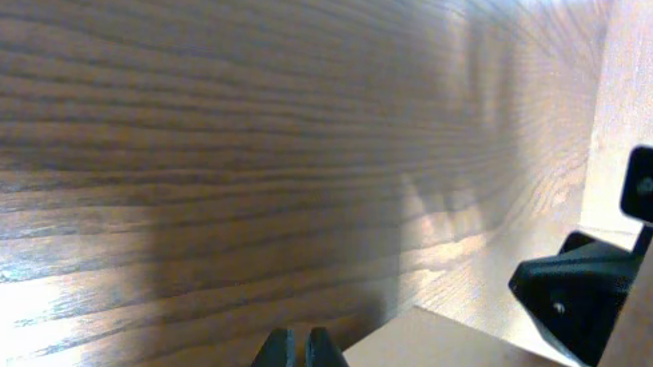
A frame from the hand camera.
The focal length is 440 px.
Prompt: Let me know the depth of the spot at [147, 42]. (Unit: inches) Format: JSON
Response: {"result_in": 5.0}

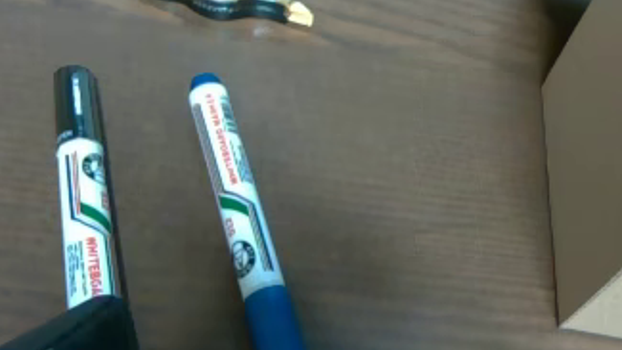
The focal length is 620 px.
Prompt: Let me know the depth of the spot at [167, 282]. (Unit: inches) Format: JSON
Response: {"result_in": 9.1}

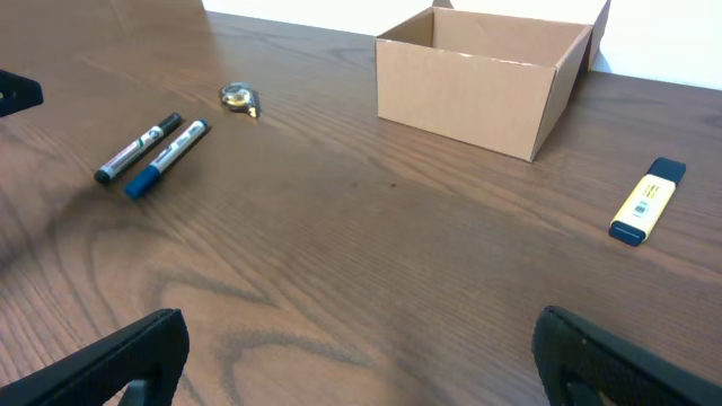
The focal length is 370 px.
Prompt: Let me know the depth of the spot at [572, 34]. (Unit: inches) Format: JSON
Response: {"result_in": 15.6}

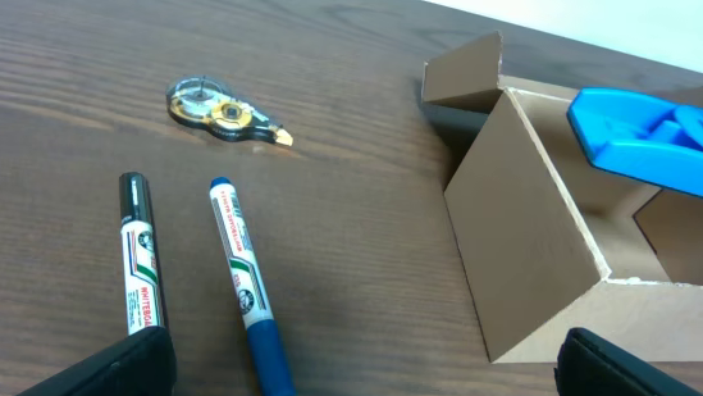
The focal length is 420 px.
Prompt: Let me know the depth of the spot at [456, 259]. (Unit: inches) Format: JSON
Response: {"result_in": 11.2}

